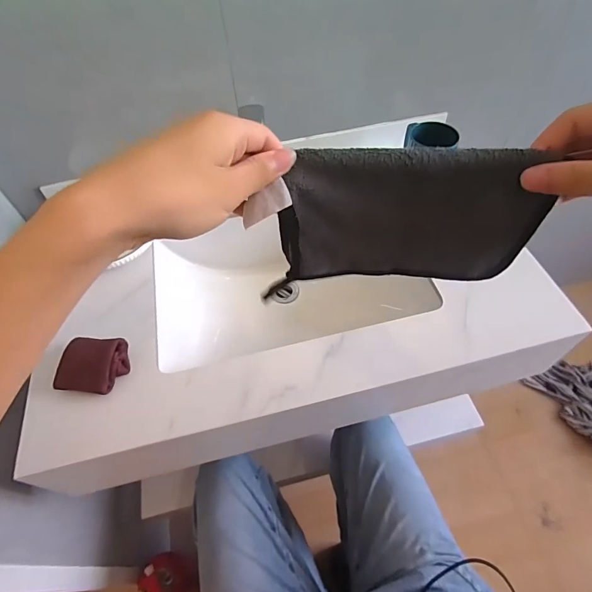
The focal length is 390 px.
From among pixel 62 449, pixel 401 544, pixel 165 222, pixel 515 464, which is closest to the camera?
pixel 165 222

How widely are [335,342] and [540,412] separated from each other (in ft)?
3.580

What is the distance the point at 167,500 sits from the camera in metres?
0.875

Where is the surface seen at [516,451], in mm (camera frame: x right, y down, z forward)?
(725, 512, 1270)

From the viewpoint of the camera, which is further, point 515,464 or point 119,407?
point 515,464

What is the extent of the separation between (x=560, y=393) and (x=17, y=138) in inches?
65.80

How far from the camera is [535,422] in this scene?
4.198ft

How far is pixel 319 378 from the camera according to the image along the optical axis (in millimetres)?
533

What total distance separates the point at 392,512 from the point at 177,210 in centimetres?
62.5

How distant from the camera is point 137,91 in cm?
65.4

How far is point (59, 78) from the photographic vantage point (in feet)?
1.986

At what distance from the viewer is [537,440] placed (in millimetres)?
1276

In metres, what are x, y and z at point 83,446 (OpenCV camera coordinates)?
(-0.280, 0.198, 0.507)

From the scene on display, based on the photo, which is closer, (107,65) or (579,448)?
(107,65)

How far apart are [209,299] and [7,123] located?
42.3 cm

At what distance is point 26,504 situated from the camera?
567 millimetres

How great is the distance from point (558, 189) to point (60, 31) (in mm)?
683

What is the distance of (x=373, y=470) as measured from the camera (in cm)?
68.5

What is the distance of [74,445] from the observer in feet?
1.659

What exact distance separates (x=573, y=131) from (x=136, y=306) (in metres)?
0.596

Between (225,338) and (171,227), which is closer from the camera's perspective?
(171,227)

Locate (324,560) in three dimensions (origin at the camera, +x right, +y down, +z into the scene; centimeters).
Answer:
(8.2, 75.5, 110.1)

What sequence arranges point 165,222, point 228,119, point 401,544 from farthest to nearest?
point 401,544
point 228,119
point 165,222
